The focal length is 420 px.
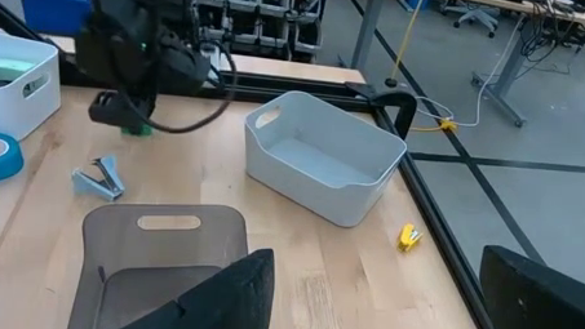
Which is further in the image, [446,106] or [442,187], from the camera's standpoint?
[446,106]

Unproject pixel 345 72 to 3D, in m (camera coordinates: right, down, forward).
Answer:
(0.117, -0.198, 0.915)

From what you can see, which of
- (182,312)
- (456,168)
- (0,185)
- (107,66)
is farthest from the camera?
(456,168)

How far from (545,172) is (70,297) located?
8.710 ft

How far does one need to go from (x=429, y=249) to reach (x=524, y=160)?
2.318 metres

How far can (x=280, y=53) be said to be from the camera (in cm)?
237.4

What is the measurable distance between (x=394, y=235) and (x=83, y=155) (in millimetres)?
418

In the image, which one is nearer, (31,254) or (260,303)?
(260,303)

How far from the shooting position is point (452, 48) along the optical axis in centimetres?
390.1

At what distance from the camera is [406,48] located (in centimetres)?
365.8

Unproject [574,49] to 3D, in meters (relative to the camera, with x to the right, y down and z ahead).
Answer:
(3.353, -1.379, 4.716)

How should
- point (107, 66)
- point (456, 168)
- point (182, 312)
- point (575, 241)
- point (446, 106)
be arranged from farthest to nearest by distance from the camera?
point (446, 106) > point (456, 168) > point (575, 241) > point (107, 66) > point (182, 312)

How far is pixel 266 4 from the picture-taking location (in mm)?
2248

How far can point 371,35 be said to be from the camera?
2691 millimetres

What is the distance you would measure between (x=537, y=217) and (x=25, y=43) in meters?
2.212

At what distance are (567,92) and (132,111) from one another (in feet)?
13.489

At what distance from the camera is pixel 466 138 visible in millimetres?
2559

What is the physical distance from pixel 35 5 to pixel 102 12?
6.654ft

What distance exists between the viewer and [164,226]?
426 millimetres

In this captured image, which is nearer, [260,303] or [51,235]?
[260,303]

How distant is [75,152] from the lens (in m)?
0.572

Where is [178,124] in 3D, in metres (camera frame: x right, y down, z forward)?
(-0.170, -0.060, 0.661)

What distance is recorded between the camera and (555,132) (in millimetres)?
2876
